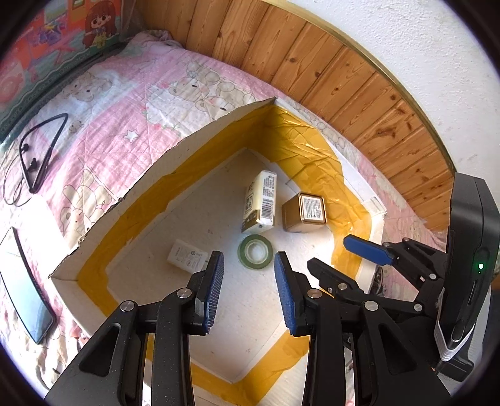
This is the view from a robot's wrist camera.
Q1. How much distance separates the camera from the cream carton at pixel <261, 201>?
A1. Roughly 23.1 cm.

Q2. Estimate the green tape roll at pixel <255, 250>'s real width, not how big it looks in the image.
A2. Roughly 5.0 cm.

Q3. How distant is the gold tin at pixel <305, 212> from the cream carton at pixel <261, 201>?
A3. Roughly 6.6 cm.

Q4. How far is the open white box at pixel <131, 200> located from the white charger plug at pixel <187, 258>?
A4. Roughly 9.9 cm.

